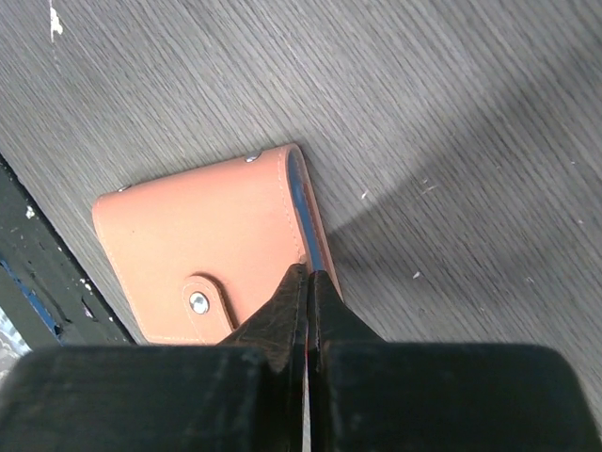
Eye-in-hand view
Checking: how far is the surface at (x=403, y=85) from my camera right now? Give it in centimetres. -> Close to 12.7 centimetres.
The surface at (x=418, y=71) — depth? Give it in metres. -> Depth: 0.124 metres.
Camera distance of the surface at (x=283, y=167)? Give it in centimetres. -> That's 13.7 centimetres.
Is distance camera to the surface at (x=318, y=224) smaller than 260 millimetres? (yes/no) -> yes
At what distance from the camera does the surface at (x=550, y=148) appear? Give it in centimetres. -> It's roughly 11.3 centimetres from the lens.
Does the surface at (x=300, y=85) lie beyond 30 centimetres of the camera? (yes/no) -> no
